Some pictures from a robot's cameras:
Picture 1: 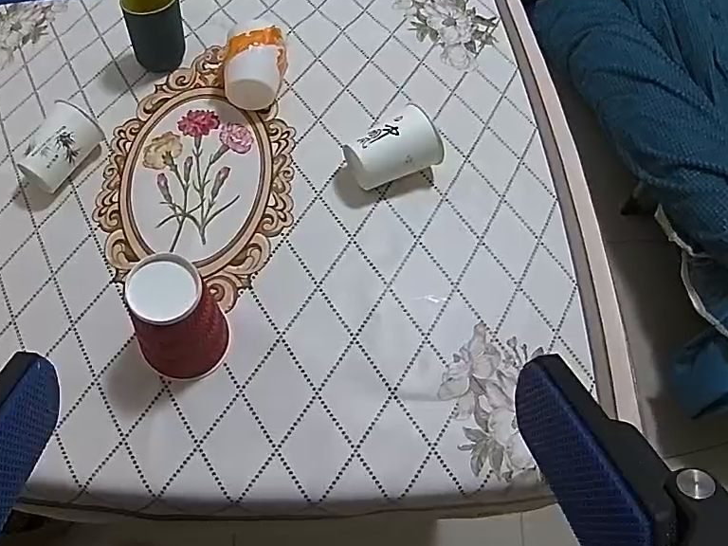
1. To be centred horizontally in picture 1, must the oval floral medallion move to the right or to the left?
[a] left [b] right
[b] right
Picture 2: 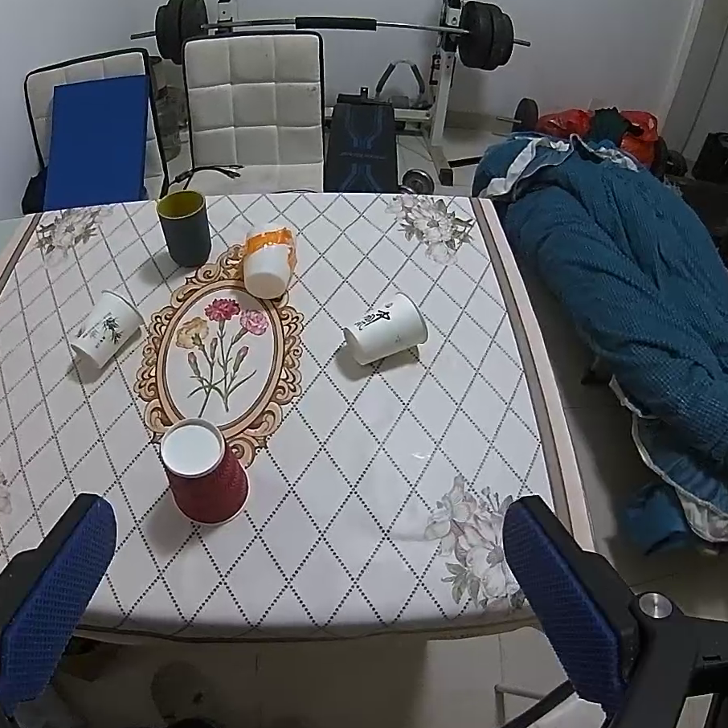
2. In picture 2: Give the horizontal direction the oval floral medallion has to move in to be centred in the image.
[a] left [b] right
[b] right
